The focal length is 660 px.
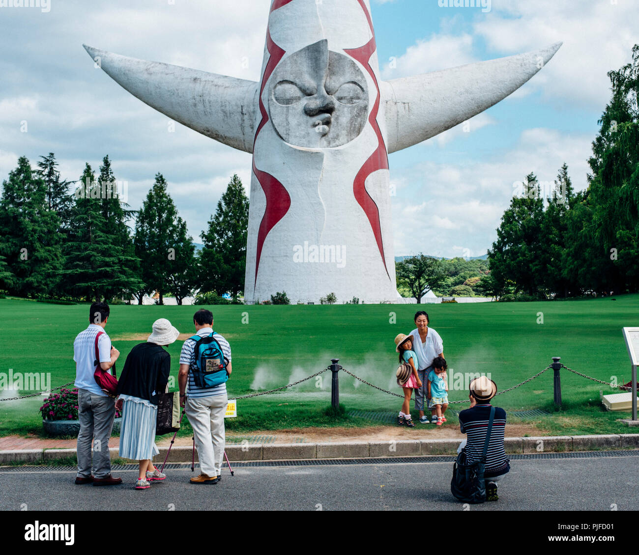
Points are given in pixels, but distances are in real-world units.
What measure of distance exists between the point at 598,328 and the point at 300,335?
387 inches

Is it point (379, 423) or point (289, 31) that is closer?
point (379, 423)

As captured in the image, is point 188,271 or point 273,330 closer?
point 273,330

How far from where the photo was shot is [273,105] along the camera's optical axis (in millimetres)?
32469

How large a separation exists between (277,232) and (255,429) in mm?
23970

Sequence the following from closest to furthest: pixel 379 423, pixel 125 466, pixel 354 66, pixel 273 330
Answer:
pixel 125 466 → pixel 379 423 → pixel 273 330 → pixel 354 66

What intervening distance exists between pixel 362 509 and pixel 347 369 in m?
8.42

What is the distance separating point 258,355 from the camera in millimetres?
15547

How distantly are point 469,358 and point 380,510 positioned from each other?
9537 mm

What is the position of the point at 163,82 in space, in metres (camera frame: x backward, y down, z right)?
(-35.94, -10.66, -8.52)

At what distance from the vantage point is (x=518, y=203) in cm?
6234

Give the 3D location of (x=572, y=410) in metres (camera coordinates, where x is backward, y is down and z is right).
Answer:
(-10.24, 2.07, 3.94)

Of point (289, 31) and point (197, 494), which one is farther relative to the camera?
point (289, 31)

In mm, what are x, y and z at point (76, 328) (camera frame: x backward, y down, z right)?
(-20672, 1597, -7616)

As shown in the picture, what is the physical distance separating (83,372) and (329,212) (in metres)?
25.8

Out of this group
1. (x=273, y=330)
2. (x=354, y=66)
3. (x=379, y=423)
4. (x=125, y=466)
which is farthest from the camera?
(x=354, y=66)

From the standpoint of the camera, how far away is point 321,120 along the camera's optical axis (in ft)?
105

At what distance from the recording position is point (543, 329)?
21.0m

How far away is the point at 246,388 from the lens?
470 inches

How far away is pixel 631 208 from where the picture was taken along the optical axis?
1995 centimetres

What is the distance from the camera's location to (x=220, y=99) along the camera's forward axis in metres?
35.6
